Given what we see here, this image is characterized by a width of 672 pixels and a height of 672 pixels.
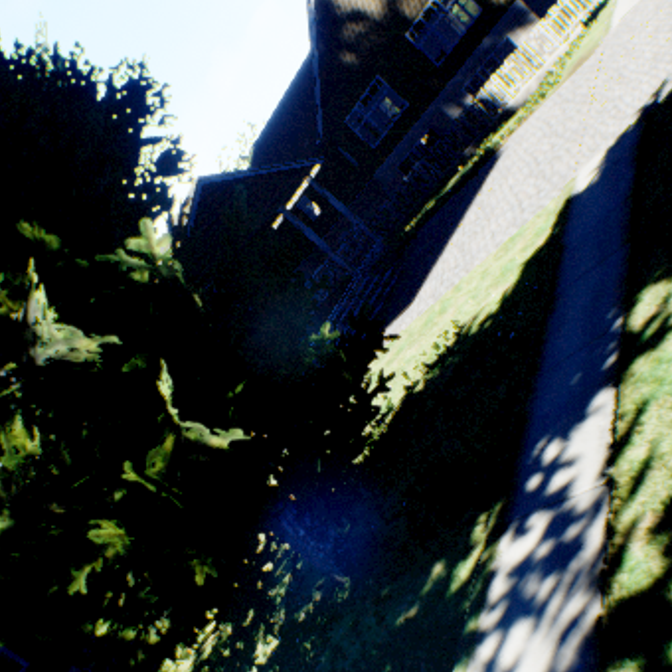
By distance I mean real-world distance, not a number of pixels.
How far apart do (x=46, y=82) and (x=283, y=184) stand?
24251 mm

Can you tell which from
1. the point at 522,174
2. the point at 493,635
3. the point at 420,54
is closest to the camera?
the point at 493,635

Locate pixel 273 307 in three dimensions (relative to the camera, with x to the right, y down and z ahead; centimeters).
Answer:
(-68, -27, 684)

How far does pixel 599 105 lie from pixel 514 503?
11.6m

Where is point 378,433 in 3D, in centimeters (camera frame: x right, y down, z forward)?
(75, 181, 1129)

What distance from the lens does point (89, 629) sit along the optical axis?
5.84 meters

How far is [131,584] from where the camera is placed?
633 cm

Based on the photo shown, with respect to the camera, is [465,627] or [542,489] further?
[542,489]

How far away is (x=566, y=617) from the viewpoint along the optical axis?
428cm

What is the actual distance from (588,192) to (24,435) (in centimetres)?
914

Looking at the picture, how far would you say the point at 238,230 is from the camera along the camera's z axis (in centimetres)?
654

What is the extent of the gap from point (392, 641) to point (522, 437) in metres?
2.48

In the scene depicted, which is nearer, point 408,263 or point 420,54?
point 408,263

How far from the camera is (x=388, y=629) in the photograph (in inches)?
246

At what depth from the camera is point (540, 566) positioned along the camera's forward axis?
4.90 metres

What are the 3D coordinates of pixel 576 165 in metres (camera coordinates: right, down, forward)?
(4.58, -3.17, 12.95)

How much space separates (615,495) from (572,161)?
10077 millimetres

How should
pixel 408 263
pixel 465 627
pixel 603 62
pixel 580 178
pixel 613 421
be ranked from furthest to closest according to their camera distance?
pixel 408 263 → pixel 603 62 → pixel 580 178 → pixel 613 421 → pixel 465 627

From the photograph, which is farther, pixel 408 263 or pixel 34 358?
pixel 408 263

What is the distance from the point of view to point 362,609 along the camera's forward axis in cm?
701

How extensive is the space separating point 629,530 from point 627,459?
75cm

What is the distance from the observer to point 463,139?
30.3 m

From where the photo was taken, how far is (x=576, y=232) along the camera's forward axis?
9.87m
